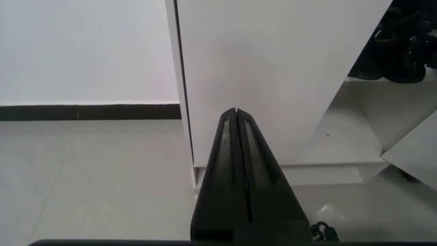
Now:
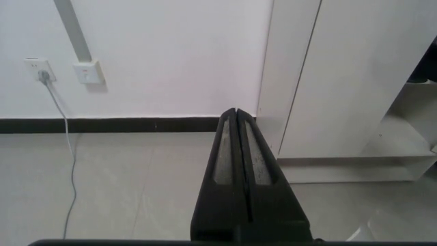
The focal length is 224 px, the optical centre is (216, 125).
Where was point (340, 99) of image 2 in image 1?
[250, 104]
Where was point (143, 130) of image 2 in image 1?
[63, 118]
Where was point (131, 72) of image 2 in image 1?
[22, 51]
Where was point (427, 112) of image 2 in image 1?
[385, 111]
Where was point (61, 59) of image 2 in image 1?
out of view
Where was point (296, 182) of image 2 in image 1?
hidden
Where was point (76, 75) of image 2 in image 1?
out of view
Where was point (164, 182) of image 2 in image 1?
[77, 182]
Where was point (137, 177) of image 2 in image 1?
[47, 175]
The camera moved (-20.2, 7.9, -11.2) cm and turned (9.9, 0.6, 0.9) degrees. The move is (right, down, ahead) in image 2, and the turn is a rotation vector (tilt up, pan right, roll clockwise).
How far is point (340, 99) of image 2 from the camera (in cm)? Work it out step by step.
In image 1: (250, 104)
Lens distortion: small
Corrected for the turn = (250, 104) rotated by (-9.9, -0.6, -0.9) degrees = (248, 142)
Parallax in x = 248 - 340 = -92 px
Pixels from centre = 248 - 216 = 32 px
Depth = (focal length * move right - pixels from centre * move ahead) / parallax = (224 * (-20.2) - 32 * (-11.2)) / (-92) = (-4524.8 - (-358.4)) / (-92) = -4166.4 / (-92) = 45.3 cm
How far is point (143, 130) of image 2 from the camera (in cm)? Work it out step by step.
In image 1: (63, 118)
Lens distortion: small
Corrected for the turn = (63, 118) rotated by (-9.9, -0.6, -0.9) degrees = (58, 159)
Parallax in x = 58 - 143 = -85 px
Pixels from centre = 58 - 216 = -158 px
Depth = (focal length * move right - pixels from centre * move ahead) / parallax = (224 * (-20.2) - (-158) * (-11.2)) / (-85) = (-4524.8 - 1769.6) / (-85) = -6294.4 / (-85) = 74.1 cm
